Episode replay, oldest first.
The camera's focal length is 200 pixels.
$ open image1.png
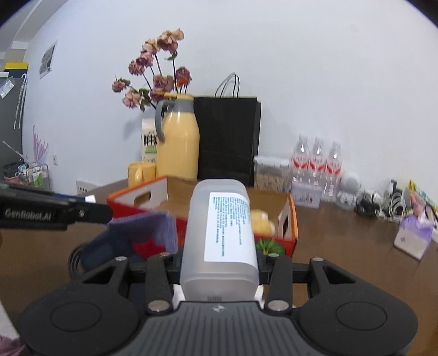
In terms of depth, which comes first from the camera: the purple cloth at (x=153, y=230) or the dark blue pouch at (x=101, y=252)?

The dark blue pouch.

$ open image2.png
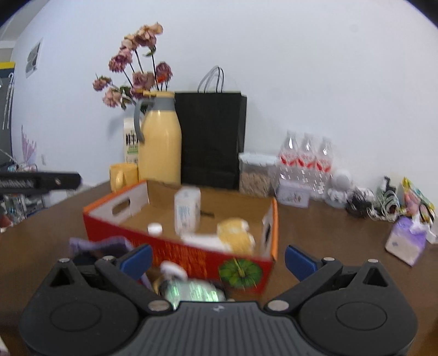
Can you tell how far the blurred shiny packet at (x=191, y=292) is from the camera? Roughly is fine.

201 mm.

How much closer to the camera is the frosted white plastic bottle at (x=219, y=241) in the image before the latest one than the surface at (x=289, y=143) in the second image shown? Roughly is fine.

575 mm.

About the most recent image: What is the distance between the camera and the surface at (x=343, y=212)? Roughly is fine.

592 mm.

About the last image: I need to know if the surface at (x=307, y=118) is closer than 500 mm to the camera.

No.

